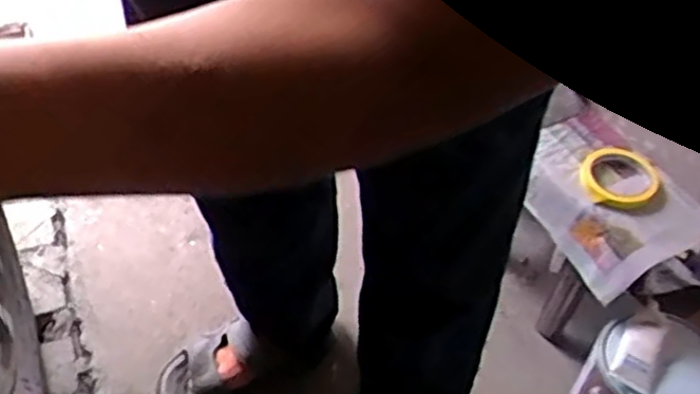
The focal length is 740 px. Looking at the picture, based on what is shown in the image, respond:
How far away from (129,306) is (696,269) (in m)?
0.90

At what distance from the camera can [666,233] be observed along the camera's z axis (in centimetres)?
93.8

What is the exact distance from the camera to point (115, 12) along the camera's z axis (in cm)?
177.3

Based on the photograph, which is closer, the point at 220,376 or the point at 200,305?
the point at 220,376

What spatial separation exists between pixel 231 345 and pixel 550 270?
0.53 m

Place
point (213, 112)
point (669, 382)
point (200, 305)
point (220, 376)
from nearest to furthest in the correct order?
point (213, 112)
point (669, 382)
point (220, 376)
point (200, 305)

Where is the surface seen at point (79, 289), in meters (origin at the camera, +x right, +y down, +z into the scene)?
(-0.438, 0.150, 1.198)

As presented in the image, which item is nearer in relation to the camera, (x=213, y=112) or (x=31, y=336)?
(x=213, y=112)

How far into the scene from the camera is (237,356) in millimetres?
1051

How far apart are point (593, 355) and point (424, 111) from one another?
73.8 centimetres

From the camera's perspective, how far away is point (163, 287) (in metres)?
1.21

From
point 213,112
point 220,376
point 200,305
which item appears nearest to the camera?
point 213,112

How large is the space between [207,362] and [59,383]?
0.26 m

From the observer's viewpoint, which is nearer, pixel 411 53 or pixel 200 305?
pixel 411 53

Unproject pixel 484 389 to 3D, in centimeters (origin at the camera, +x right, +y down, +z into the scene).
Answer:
(19.8, 28.4, 109.4)

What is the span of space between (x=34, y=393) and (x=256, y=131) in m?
0.84

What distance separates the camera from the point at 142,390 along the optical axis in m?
1.09

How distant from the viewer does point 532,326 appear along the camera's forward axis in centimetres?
113.1

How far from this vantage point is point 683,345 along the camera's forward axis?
94.3 centimetres

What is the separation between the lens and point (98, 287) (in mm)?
1202

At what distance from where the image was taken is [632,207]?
966 millimetres

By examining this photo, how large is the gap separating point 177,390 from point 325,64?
2.767 ft

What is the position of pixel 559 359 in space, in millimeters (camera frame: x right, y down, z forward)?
(309, 241, 1096)
